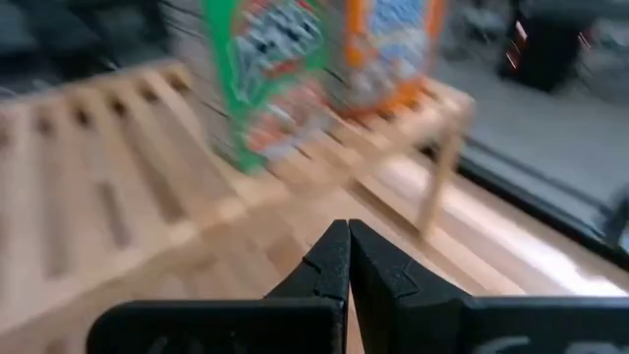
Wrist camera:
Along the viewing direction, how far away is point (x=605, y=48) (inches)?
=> 102.4 inches
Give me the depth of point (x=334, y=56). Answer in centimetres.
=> 21.0 centimetres
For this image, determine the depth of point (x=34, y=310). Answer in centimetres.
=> 13.3 centimetres
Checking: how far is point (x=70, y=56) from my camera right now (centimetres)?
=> 52.3 centimetres
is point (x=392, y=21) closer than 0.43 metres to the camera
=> yep
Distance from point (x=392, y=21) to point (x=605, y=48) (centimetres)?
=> 346.2 centimetres
